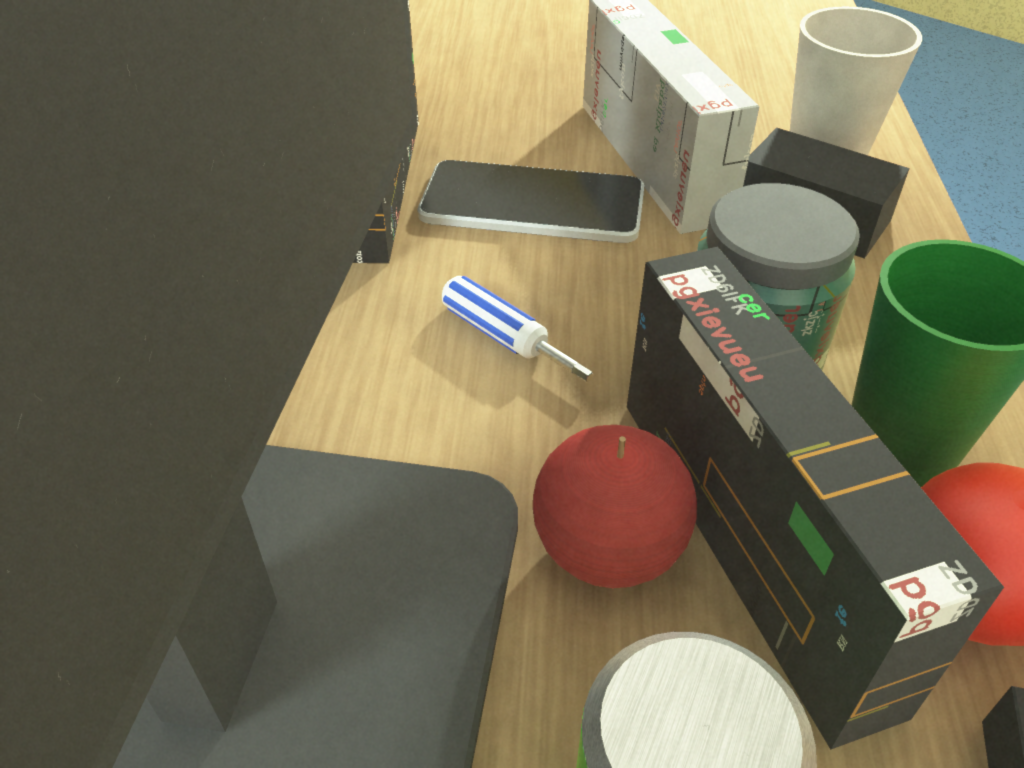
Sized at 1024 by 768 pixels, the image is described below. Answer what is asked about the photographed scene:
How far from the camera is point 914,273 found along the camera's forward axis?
0.396 metres

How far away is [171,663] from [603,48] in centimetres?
49.0

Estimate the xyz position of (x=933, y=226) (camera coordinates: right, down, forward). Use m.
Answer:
(0.268, -0.100, 0.572)

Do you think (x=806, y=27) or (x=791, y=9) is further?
(x=791, y=9)

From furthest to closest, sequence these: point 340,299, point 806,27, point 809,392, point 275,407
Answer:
point 806,27 → point 340,299 → point 809,392 → point 275,407

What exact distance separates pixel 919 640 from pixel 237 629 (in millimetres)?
234

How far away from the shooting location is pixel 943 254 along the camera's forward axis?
39.1cm

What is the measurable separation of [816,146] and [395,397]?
1.033 feet

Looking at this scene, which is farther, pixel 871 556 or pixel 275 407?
pixel 275 407

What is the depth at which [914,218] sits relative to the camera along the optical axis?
57.9 centimetres

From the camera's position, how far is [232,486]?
11.28 inches

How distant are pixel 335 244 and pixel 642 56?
296 millimetres

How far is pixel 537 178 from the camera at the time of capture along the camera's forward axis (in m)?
0.597

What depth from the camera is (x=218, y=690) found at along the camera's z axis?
0.318 m

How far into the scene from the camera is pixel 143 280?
219 mm

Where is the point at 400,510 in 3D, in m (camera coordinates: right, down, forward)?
(-0.050, 0.056, 0.400)

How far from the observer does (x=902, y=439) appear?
392 mm
